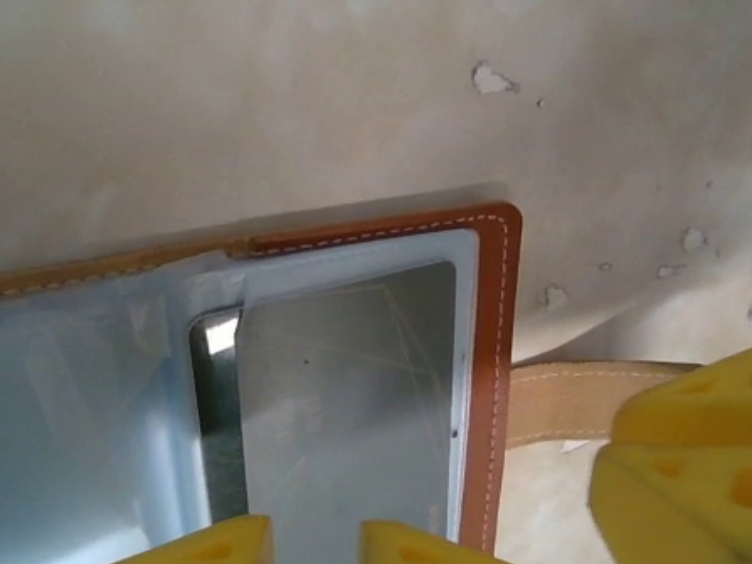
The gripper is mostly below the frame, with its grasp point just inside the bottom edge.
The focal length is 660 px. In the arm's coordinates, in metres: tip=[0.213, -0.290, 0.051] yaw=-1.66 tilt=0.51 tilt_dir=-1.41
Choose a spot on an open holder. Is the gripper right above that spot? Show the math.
Open holder: at (123, 438)
Where the gripper would land: (246, 462)
Error right in the image ≈ -0.020 m
Error up in the image ≈ 0.007 m
Image right, in the arm's axes = (cos(yaw), sin(yaw)) = (cos(-1.66), sin(-1.66)) = (-0.089, -0.996)
Image up, in the arm's axes = (-sin(yaw), cos(yaw)) = (0.996, -0.089)
Move = error right × image right + error up × image up = -0.020 × (-0.089, -0.996) + 0.007 × (0.996, -0.089) = (0.009, 0.019) m
New position = tip + move = (0.213, -0.290) + (0.009, 0.019) = (0.222, -0.271) m
Length of the move = √(0.009² + 0.019²) = 0.021 m
Lined up (within 0.02 m)? 0.021 ≥ 0.02, so no
